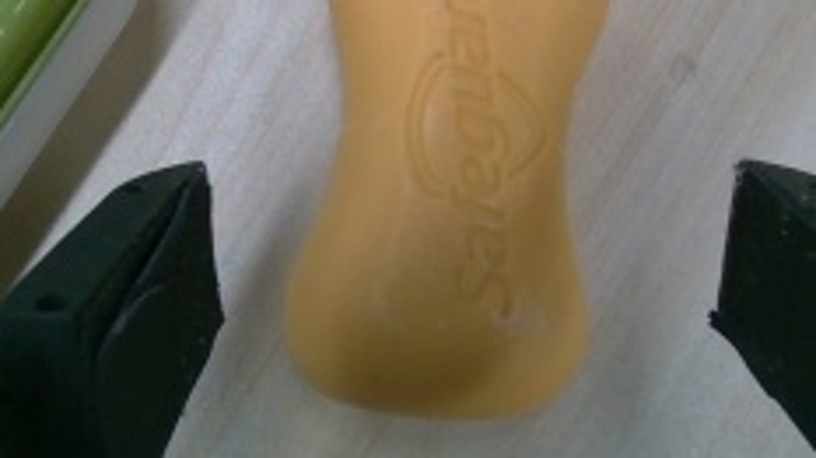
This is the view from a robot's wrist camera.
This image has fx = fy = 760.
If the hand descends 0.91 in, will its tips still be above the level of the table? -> Yes.
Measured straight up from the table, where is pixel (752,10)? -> Its height is 0.0 in.
